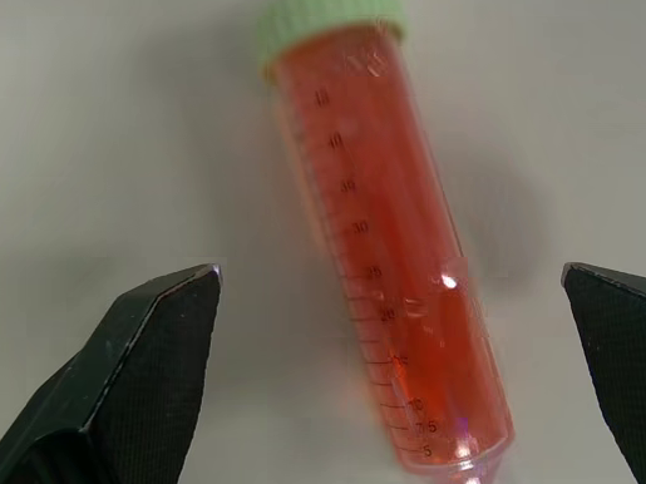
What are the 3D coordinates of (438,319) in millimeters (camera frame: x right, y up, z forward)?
(25, -16, 105)

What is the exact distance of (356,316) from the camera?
4.40 inches

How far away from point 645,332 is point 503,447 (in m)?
0.049

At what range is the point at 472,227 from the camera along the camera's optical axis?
0.121 meters

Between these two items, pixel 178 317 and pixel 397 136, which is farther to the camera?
pixel 397 136

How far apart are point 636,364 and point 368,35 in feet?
0.261

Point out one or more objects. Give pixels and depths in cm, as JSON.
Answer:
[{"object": "red test tube", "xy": [385, 250], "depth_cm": 10.4}]

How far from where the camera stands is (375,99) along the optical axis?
0.106 m

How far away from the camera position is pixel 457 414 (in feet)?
0.345

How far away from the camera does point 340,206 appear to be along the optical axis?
107 mm

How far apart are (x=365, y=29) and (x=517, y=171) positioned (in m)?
0.050

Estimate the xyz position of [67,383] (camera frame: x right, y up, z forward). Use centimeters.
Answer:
(-3.1, -1.7, 6.2)

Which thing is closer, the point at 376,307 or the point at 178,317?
the point at 178,317

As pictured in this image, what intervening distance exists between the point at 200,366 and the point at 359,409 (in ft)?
0.162

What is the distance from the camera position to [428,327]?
0.105 meters

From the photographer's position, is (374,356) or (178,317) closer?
(178,317)

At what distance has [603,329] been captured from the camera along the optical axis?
84 millimetres

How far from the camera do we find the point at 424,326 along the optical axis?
105mm
